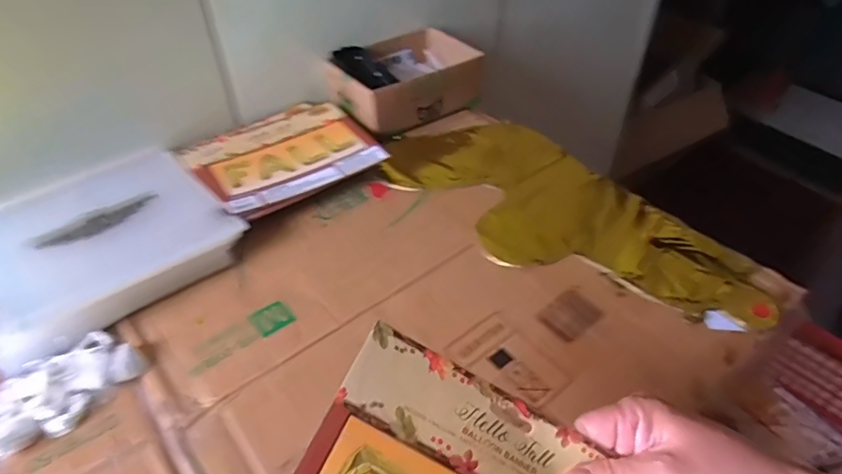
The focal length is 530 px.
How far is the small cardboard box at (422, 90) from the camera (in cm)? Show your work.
Opposite edges: (338, 102), (482, 51)
Real size ≈ 21.1 cm
Size in the image = sqrt((482 - 338)^2 + (102 - 51)^2) = 153 px
Distance from the camera = focal length * real size / size in the image = 530 * 21.1 / 153 = 73.1 cm
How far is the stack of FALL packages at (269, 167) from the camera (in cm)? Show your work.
Opposite edges: (176, 152), (388, 155)
Real size ≈ 25.6 cm
Size in the image = sqrt((388 - 176)^2 + (155 - 152)^2) = 212 px
Distance from the camera = focal length * real size / size in the image = 530 * 25.6 / 212 = 64.0 cm
